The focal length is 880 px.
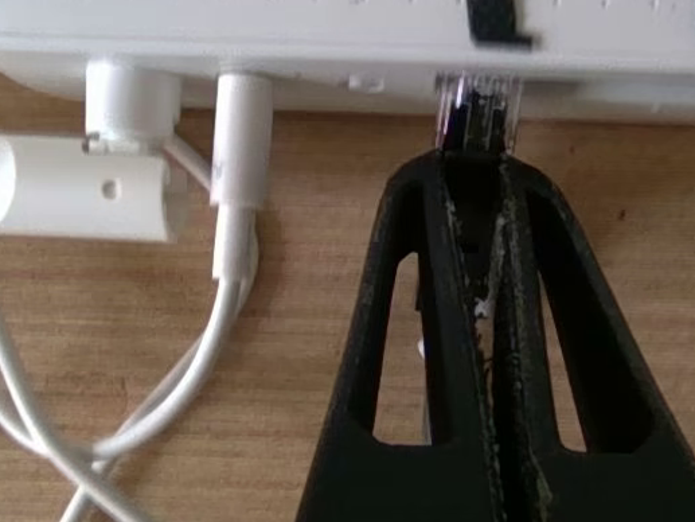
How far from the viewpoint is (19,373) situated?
0.472ft

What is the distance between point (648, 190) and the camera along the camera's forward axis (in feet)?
0.462

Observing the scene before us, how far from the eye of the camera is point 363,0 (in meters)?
0.114

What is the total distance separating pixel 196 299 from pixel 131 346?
0.014 m

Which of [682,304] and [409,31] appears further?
[682,304]

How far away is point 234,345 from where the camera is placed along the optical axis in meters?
0.146

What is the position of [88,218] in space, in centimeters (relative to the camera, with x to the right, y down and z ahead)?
(-3.7, -0.6, 12.6)

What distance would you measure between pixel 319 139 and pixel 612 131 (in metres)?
0.049

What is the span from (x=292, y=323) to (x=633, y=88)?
6.6cm

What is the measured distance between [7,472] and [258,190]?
0.067 meters

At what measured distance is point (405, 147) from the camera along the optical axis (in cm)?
14.6

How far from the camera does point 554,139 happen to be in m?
0.142

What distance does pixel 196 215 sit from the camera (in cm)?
14.9

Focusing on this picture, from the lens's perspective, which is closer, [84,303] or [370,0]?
[370,0]

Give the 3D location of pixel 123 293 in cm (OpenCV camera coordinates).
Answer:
(-3.8, 0.5, 14.9)

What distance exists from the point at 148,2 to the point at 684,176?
0.290ft

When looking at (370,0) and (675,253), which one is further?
(675,253)

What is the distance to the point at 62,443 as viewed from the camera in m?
0.144

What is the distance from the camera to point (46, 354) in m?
0.150

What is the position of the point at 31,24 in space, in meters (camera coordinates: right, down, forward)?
(-0.043, -0.032, 0.118)
